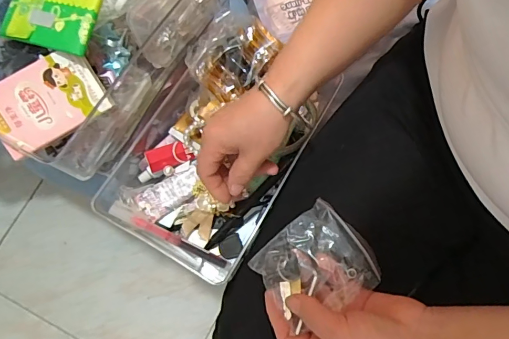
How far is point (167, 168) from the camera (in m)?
0.393
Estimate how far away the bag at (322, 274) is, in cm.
34.4
